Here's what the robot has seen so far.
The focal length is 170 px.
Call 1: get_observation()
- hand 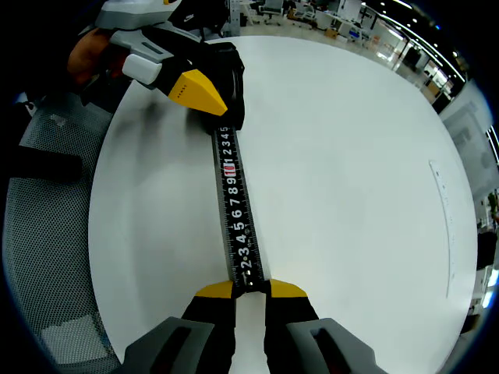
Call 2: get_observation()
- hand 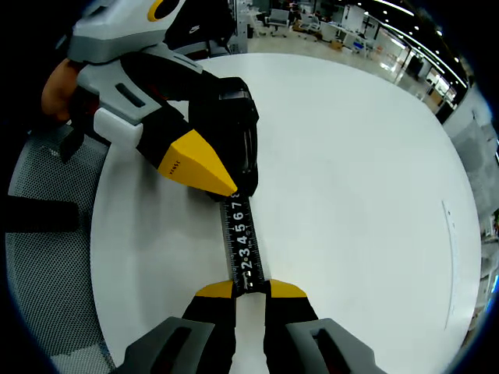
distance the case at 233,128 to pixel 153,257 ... 136 millimeters
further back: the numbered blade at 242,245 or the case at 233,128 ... The numbered blade
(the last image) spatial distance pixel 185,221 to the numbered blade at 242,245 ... 62 millimeters
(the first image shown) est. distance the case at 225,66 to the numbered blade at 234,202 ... 120 millimeters
